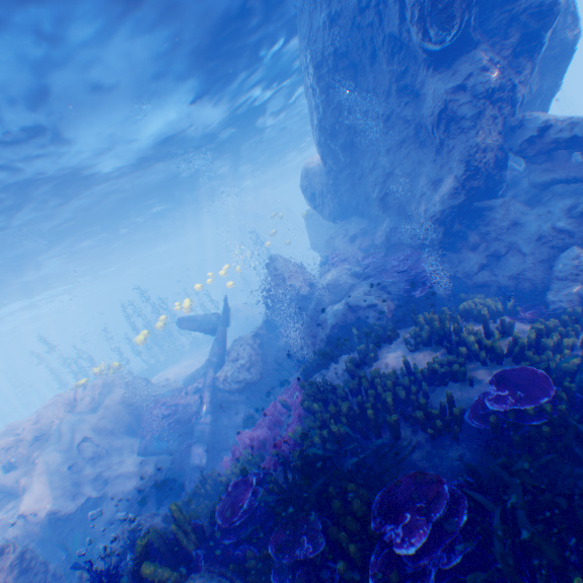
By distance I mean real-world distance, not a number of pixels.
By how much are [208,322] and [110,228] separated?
14466 millimetres

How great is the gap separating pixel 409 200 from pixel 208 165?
17180mm

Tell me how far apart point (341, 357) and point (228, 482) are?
535 centimetres

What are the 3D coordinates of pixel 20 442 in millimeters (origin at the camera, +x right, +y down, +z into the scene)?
(-11116, 6210, 13823)

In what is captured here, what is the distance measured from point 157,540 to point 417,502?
12.8 ft

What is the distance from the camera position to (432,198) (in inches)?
407

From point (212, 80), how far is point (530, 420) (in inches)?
607

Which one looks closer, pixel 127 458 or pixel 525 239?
pixel 525 239

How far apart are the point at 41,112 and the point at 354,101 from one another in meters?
10.3

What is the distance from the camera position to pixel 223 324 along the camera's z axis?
18.0 meters

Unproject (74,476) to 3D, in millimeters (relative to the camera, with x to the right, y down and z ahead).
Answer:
(-7665, 6532, 11847)

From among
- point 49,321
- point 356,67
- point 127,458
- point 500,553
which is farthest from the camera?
point 49,321

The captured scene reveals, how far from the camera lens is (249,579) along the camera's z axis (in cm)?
475

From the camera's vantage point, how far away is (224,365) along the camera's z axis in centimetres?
1364

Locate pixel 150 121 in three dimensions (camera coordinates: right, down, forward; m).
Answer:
(-6.03, -7.33, 14.07)

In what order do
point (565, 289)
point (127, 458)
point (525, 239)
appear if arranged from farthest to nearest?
point (127, 458), point (525, 239), point (565, 289)

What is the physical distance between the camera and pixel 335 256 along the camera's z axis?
51.4 feet

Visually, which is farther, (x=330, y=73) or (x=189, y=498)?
(x=330, y=73)

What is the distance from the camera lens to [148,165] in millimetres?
18536

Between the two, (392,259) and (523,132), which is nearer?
(523,132)

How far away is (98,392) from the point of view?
1487 cm

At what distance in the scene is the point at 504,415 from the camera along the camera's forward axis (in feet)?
16.9

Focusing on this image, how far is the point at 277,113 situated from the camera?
2111 centimetres
